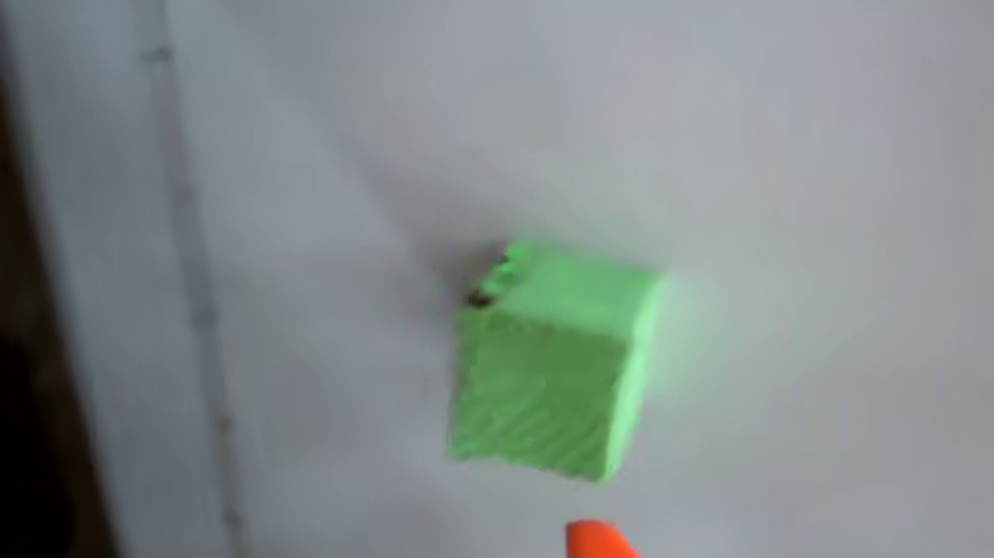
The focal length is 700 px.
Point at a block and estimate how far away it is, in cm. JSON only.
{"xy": [558, 362], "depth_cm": 11.5}
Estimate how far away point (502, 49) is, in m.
0.130
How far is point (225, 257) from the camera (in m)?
0.177
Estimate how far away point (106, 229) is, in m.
0.186
